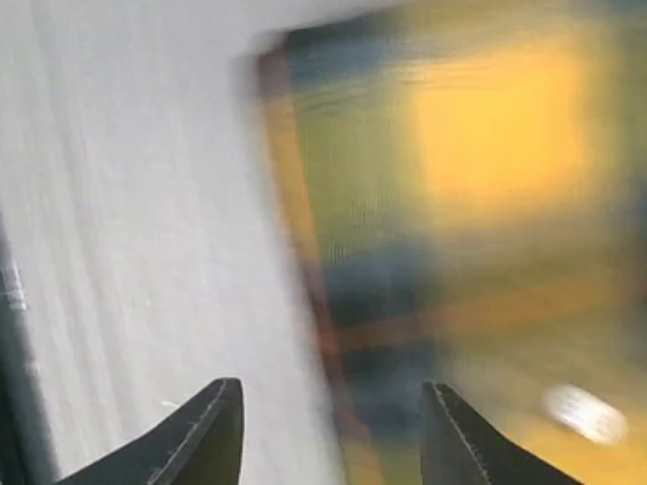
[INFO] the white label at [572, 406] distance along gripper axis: 0.03 metres
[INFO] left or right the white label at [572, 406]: right
